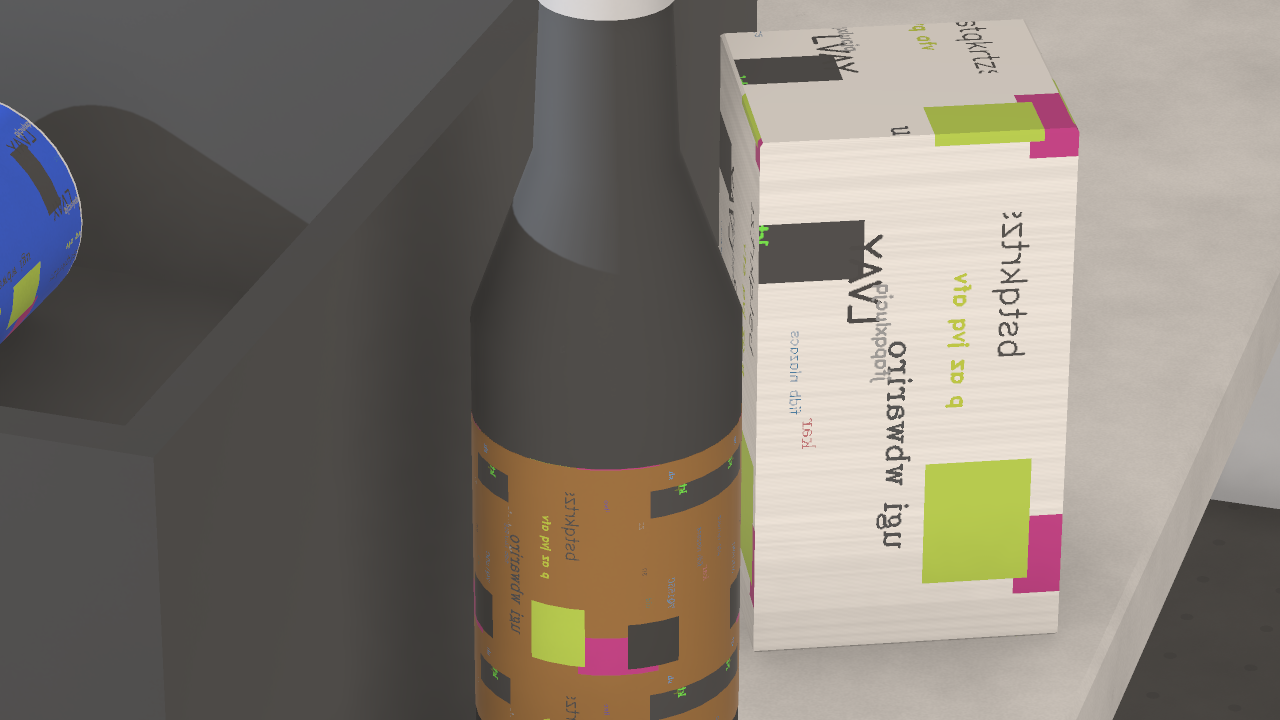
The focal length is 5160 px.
range delta the spot at 1214,525 minus the box at pixel 899,329 (m): 1.6
range delta the spot at 1059,143 minus the spot at 88,505 (m): 0.2
real distance the spot at 242,612 to the box at pixel 899,329 (m): 0.2
